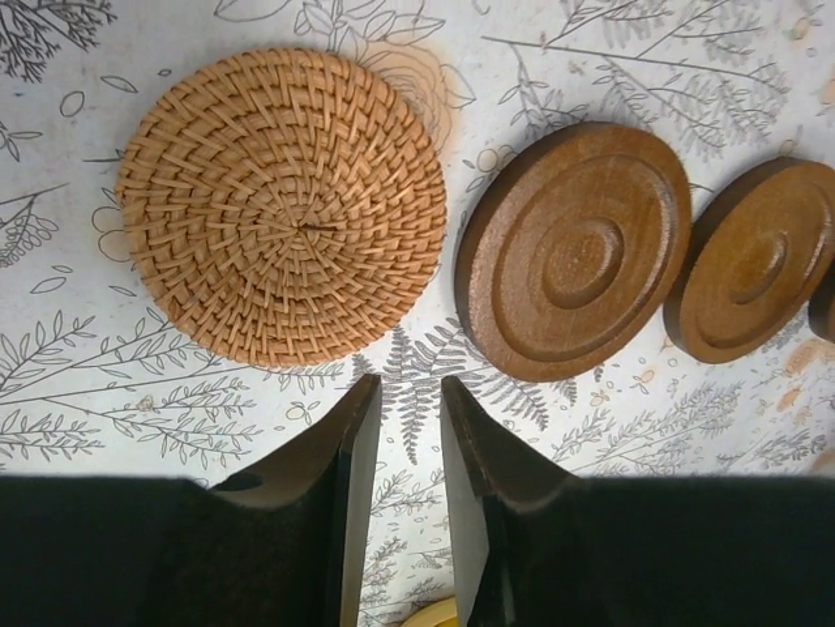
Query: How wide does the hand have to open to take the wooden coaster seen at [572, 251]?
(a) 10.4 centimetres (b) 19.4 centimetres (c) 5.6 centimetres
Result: a
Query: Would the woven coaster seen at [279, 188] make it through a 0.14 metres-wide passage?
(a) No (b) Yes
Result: b
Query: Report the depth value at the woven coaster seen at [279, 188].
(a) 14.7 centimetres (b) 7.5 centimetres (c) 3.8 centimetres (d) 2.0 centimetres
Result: a
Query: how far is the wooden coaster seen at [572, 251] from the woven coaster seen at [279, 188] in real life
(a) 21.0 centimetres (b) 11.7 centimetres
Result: b
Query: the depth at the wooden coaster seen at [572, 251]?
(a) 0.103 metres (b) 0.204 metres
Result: b
